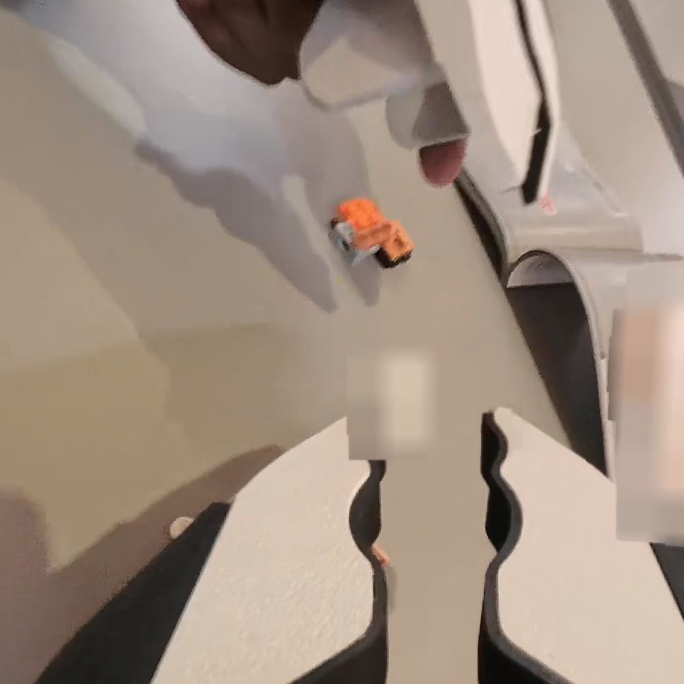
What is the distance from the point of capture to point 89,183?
9.25 inches

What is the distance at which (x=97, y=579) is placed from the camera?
163 mm

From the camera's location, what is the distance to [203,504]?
0.184m

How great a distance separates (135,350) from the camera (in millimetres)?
206

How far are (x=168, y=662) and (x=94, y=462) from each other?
0.127 m

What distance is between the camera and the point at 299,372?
0.224 meters

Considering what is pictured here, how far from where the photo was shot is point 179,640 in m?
0.069

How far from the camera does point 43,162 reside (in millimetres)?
232

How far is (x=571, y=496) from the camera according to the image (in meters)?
0.089

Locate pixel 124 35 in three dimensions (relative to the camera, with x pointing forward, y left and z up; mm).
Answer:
(281, 87, 123)

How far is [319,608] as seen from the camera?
2.80 inches

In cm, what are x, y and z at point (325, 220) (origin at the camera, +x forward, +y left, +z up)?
(27.1, 0.5, 5.1)

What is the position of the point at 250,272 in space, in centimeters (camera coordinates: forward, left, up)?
(24.1, 3.5, 2.4)
